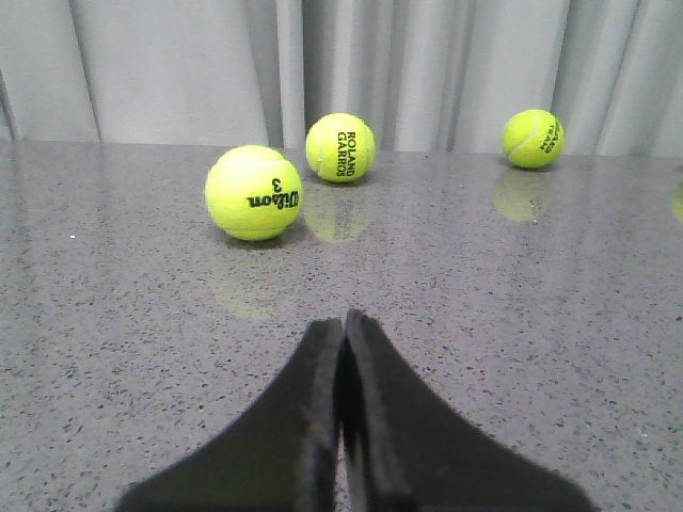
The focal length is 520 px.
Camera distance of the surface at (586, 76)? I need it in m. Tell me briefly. 0.651 meters from the camera.
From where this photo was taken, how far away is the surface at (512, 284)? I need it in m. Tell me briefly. Estimated at 0.339 meters.
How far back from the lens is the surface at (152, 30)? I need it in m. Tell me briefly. I'd estimate 0.585 meters.
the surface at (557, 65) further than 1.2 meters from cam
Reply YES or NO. NO
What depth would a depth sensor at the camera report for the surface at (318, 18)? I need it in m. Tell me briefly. Roughly 0.608 meters.
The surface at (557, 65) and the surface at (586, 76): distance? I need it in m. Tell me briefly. Just about 0.042 meters.
